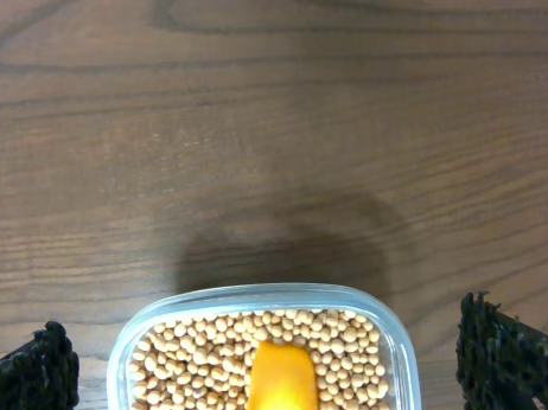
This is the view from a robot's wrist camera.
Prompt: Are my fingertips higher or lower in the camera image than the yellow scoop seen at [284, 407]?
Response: Higher

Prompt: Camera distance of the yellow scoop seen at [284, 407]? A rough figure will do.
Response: Roughly 7 inches

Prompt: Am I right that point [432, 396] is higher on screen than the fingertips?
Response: No

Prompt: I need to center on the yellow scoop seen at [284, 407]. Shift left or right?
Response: Right

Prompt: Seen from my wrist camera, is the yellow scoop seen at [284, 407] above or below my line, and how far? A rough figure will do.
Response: Down by 4 inches

